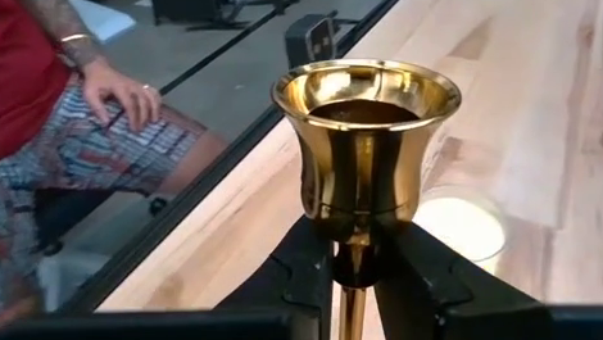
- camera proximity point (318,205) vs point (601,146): Point (318,205).
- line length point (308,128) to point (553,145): 287 mm.
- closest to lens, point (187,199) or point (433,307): Point (433,307).
